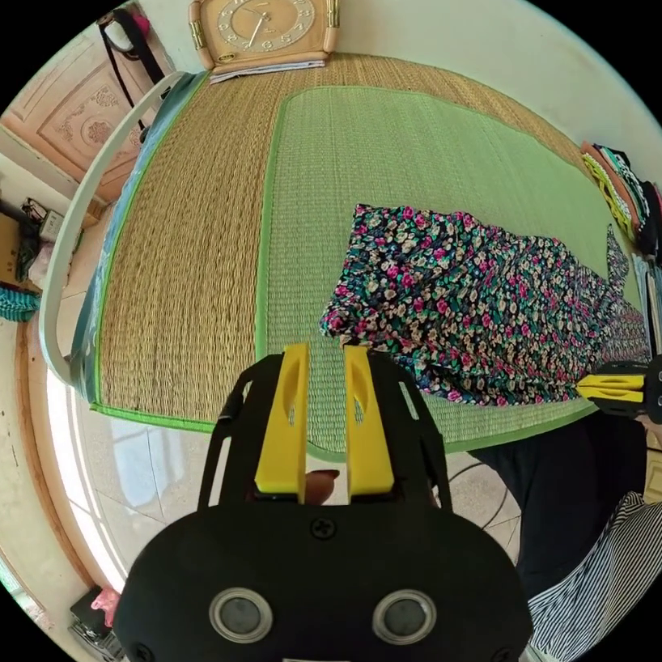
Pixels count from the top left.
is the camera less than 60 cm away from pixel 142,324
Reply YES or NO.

YES

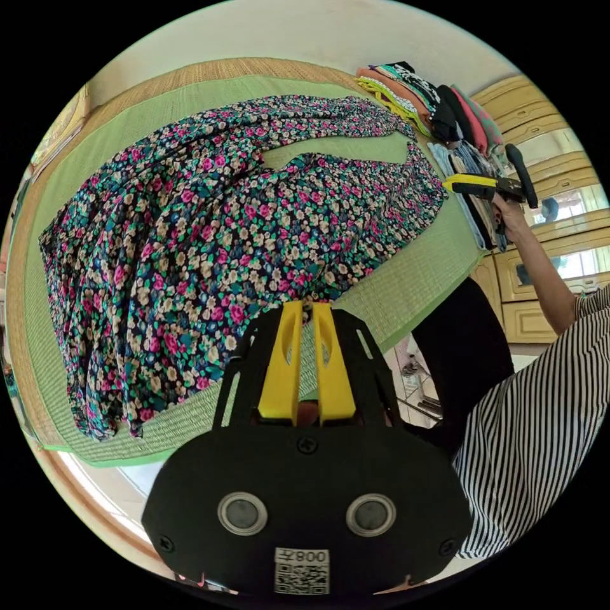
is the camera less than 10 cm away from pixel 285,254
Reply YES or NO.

NO

